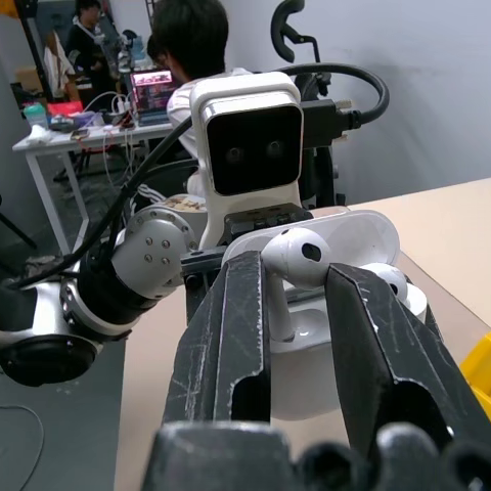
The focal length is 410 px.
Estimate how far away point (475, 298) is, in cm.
47.2
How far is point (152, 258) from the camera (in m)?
0.261
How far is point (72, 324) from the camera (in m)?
0.287
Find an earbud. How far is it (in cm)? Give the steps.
Location: (399, 278)
Opposite edges: (373, 263), (407, 291)
Apparent size = sqrt((407 - 373)**2 + (291 - 263)**2) = 44 px
Actual size ~ 1.2 cm
Distance from the camera = focal length * actual size / apparent size = 410 * 1.2 / 44 = 11.2 cm
